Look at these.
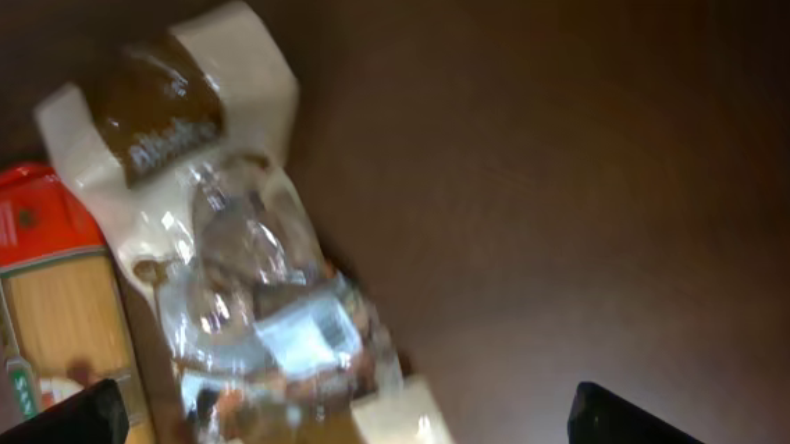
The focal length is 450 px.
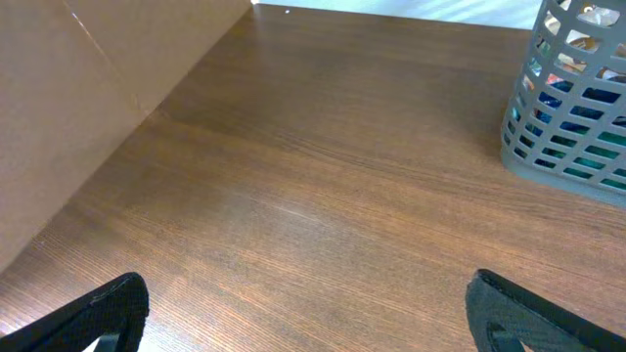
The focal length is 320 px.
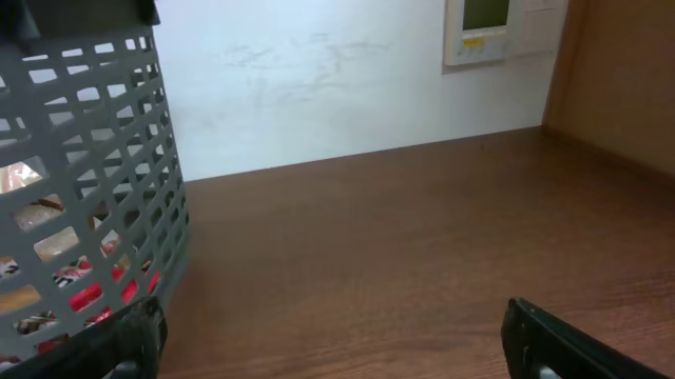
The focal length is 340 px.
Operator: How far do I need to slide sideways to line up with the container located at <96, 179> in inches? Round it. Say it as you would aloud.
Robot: Left: six inches
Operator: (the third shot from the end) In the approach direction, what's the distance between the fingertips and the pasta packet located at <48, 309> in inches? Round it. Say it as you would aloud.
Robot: Six inches
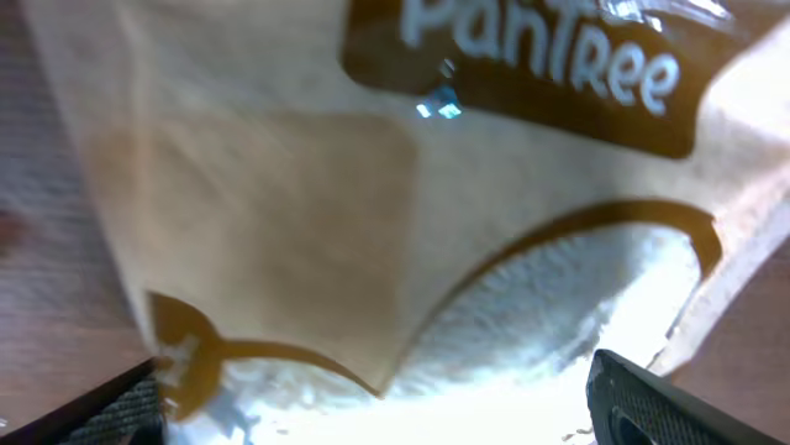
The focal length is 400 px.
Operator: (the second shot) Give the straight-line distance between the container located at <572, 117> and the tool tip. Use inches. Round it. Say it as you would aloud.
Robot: Fourteen inches
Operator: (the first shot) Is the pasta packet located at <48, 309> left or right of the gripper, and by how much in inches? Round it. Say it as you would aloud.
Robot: Left: seven inches
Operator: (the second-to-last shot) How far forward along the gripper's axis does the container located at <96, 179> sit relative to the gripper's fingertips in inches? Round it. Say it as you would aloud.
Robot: Five inches
